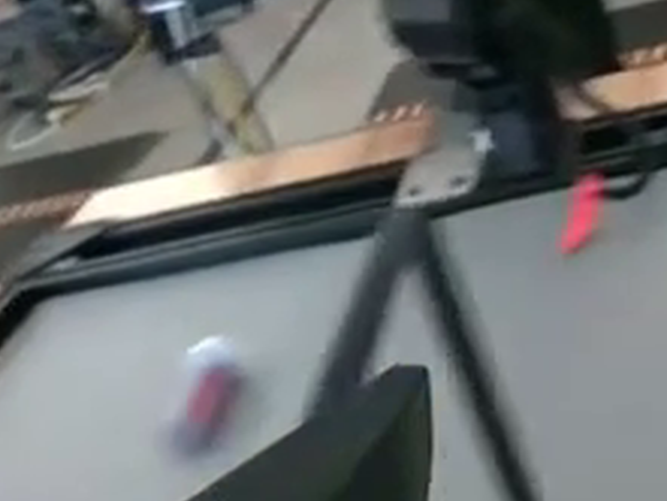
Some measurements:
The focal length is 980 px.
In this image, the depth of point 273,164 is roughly 772 millimetres.
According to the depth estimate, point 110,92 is 4208 millimetres from the camera.
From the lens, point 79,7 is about 4137 millimetres away.
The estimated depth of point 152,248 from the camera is 727 millimetres.
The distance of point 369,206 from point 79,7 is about 3741 millimetres.
